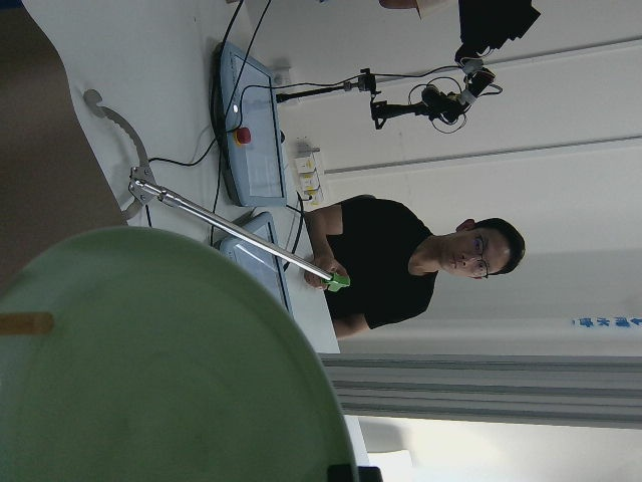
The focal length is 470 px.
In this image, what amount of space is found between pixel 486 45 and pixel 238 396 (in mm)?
859

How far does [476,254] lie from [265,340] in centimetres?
136.7

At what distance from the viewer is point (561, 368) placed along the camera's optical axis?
0.40m

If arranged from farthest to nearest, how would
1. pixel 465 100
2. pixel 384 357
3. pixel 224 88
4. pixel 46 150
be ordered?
1. pixel 465 100
2. pixel 224 88
3. pixel 384 357
4. pixel 46 150

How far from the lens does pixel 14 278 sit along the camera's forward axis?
18.4 cm

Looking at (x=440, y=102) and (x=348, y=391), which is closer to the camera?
(x=348, y=391)

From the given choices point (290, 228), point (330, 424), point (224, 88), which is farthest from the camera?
point (290, 228)

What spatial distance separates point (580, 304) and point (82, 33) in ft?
8.59

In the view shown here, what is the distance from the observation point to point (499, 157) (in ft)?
7.50

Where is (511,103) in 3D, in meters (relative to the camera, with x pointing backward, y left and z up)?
(-2.154, -0.875, 0.645)

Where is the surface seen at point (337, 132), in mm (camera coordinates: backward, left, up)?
(-2405, -83, 575)

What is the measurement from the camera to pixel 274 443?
0.19m

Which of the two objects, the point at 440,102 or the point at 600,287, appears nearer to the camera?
the point at 440,102

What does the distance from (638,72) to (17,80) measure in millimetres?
2351

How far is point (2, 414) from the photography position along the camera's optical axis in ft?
0.61

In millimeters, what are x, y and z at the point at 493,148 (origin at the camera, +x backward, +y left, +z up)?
(-2274, -836, 466)

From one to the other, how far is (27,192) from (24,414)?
0.22m

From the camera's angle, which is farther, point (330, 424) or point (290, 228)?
point (290, 228)

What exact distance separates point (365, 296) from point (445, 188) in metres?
1.08

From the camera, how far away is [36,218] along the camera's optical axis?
0.36 m

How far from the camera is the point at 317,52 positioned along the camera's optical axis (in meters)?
2.26

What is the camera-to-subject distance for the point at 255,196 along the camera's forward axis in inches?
35.08

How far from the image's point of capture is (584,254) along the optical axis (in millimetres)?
2381
